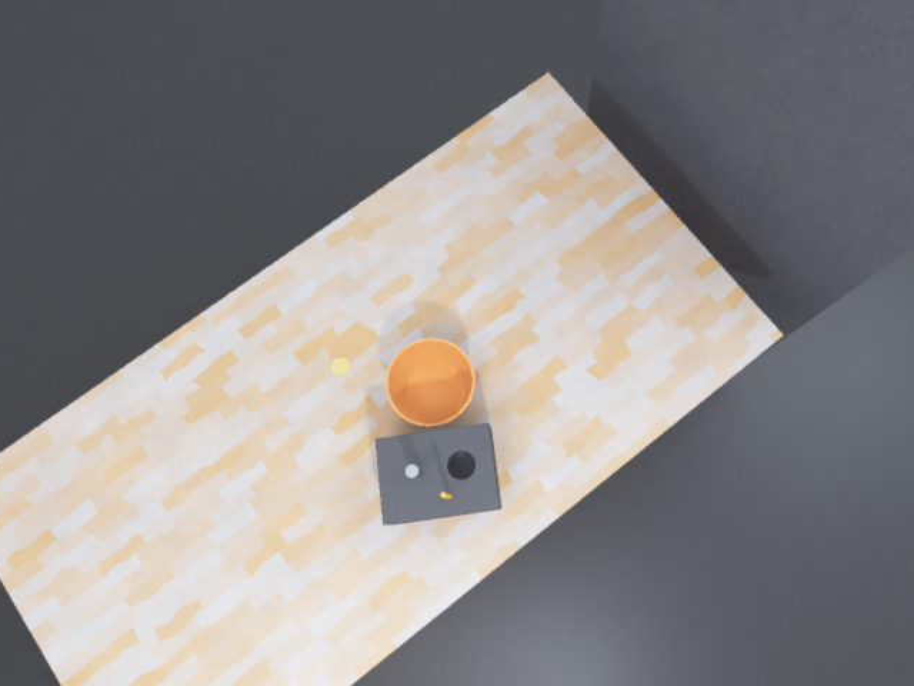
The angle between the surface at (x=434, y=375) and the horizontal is 0°.
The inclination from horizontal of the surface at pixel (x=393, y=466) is 0°.
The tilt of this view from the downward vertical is 15°.
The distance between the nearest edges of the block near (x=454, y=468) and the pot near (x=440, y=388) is 0.007 m.
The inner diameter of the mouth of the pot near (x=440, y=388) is 0.103 m.
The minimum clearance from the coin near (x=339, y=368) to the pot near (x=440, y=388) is 0.072 m.
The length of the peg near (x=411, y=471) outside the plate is 0.041 m.
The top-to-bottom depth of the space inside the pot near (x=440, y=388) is 0.050 m.
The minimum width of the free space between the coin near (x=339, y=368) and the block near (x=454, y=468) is 0.109 m.
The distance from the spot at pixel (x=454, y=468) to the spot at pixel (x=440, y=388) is 0.114 m.
